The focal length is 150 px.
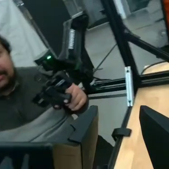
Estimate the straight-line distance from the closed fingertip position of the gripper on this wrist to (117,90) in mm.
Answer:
574

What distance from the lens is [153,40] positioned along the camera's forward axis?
8.075 ft

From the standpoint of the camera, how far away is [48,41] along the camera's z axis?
250.9 cm

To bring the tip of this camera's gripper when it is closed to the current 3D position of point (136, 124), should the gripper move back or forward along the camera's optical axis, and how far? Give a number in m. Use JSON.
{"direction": "forward", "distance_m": 0.355}

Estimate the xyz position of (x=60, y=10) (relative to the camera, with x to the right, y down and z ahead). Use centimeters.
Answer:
(-38.7, -122.6, 261.5)

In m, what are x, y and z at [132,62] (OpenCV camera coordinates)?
(0.185, -0.086, 0.570)

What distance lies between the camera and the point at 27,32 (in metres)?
2.30

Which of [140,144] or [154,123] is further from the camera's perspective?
[140,144]

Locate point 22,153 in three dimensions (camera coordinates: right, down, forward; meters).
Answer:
(-0.014, 0.016, 0.037)

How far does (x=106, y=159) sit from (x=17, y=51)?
6.831 feet

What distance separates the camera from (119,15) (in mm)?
500

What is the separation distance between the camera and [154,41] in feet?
8.03

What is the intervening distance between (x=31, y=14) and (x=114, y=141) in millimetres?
2339

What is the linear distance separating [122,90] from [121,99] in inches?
2.77

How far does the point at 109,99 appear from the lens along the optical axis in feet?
2.12

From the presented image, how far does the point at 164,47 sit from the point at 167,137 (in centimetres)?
265.2

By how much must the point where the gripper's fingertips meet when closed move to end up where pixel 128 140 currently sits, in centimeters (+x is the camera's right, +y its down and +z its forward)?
(10.1, 14.4, 32.1)

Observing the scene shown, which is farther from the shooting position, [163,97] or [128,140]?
[163,97]

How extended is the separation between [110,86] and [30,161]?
0.68 metres

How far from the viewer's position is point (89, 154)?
0.247ft

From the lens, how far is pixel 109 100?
2.097 ft

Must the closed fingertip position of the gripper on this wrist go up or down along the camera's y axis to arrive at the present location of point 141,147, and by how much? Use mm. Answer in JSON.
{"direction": "down", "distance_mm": 148}

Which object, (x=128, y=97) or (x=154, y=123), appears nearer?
(x=154, y=123)

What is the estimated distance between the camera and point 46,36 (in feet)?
8.16

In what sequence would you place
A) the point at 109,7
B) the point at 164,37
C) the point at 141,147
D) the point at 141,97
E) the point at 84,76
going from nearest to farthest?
the point at 141,147, the point at 109,7, the point at 141,97, the point at 84,76, the point at 164,37

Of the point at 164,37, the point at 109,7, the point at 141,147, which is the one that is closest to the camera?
the point at 141,147

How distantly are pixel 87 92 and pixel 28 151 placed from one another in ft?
2.47
